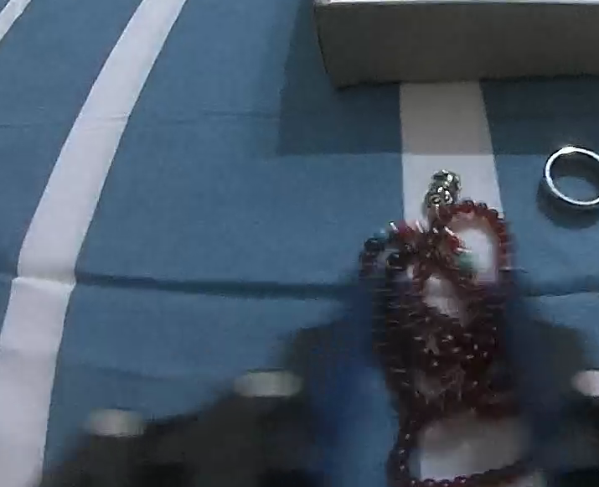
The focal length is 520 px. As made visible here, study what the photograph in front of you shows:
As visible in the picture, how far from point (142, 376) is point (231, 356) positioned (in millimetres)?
27

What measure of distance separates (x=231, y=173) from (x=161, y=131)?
0.038 m

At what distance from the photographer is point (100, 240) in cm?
16.1

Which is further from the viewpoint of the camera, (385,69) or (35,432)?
(385,69)

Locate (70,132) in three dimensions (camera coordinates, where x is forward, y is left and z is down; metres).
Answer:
(0.193, 0.096, -0.040)

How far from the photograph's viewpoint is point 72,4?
254 mm

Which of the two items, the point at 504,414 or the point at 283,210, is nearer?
the point at 504,414

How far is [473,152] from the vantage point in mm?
148

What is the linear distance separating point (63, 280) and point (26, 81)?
125 mm

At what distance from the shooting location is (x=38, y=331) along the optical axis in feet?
0.487

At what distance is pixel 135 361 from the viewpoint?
0.450 feet

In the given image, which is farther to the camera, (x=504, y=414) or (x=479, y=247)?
(x=479, y=247)

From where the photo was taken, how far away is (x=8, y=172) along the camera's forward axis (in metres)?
0.190

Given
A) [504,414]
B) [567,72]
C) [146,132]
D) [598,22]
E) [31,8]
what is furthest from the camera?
[31,8]

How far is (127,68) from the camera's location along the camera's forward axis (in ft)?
0.677

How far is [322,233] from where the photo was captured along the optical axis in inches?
5.71

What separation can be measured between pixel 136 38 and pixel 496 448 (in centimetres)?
21.6

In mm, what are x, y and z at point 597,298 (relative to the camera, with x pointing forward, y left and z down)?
(117, -75, 17)

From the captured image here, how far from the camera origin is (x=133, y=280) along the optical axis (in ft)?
0.494

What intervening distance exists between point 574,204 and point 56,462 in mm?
165

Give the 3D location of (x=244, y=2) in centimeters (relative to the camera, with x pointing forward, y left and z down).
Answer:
(21.5, 3.0, -10.7)

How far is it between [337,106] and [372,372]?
9.0cm

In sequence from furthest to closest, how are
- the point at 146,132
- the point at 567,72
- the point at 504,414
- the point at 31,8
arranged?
the point at 31,8 → the point at 146,132 → the point at 567,72 → the point at 504,414
